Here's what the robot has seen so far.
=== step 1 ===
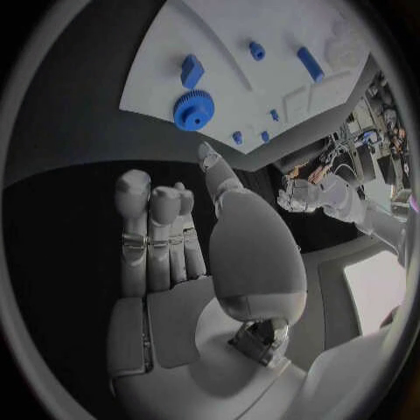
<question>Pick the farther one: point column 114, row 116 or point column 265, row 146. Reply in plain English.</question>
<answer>Point column 265, row 146 sits farther back.</answer>
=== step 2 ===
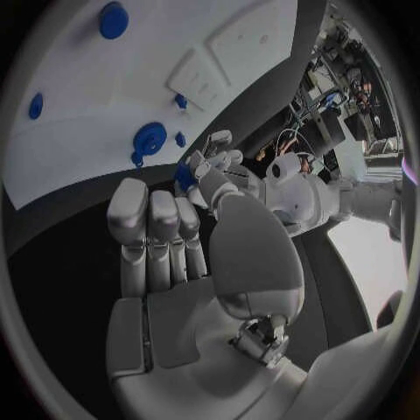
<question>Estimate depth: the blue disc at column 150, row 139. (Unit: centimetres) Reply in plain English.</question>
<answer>About 16.5 centimetres.</answer>
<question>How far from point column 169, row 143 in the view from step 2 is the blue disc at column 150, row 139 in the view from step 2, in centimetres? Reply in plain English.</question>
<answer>They're about 8.1 centimetres apart.</answer>
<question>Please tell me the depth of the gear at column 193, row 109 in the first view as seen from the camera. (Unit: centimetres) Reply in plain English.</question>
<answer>About 13.1 centimetres from the camera.</answer>
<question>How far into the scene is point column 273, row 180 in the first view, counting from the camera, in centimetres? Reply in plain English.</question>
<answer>Depth: 245.2 centimetres.</answer>
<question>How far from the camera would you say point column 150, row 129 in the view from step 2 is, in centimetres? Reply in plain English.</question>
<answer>I'd say 15.4 centimetres.</answer>
